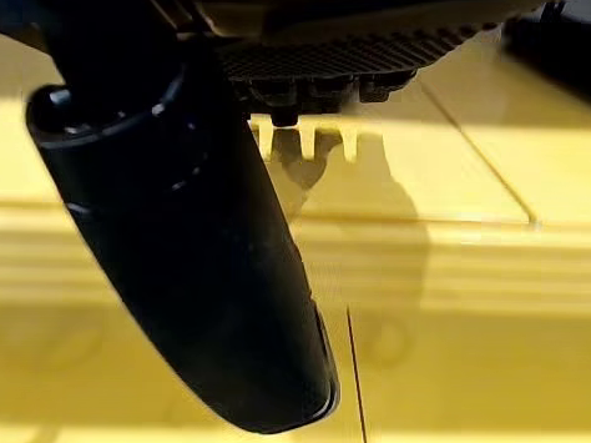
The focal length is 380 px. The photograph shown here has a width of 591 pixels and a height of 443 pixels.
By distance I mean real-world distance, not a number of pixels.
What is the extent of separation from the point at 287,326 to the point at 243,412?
27 millimetres

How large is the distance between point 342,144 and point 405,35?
104 millimetres

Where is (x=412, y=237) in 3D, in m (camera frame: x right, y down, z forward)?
(0.039, 0.005, 0.125)

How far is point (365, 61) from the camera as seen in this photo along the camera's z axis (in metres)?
0.076

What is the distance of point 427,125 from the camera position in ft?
0.609

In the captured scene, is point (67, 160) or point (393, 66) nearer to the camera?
point (67, 160)

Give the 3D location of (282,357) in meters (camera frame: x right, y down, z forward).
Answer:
(-0.003, 0.029, 0.080)

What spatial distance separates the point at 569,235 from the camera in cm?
13.0

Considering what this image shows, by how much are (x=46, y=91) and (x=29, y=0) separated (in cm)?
1.1

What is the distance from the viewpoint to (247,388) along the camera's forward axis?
82 millimetres

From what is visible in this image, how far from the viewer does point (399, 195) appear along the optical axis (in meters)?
0.138

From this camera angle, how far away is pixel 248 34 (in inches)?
2.33

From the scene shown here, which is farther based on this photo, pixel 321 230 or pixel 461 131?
pixel 461 131

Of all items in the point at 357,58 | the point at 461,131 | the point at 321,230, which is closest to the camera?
the point at 357,58

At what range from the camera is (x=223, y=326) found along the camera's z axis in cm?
7.1

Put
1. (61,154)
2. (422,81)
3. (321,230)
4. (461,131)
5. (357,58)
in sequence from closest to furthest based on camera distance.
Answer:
(61,154) < (357,58) < (321,230) < (461,131) < (422,81)

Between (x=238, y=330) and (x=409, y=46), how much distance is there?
6.1cm

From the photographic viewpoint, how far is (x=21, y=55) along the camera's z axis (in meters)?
0.268

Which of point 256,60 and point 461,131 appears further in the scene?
point 461,131

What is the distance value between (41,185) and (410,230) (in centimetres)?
13.1

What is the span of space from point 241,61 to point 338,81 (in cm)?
3.6

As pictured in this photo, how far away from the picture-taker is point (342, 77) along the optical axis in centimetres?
9.8

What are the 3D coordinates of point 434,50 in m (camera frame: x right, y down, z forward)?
(0.025, -0.031, 0.067)
